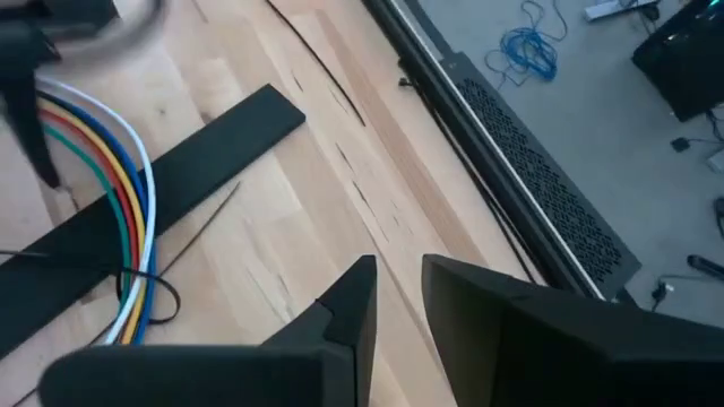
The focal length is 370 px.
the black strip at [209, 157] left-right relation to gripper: Left.
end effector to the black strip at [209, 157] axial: 8.4 in.
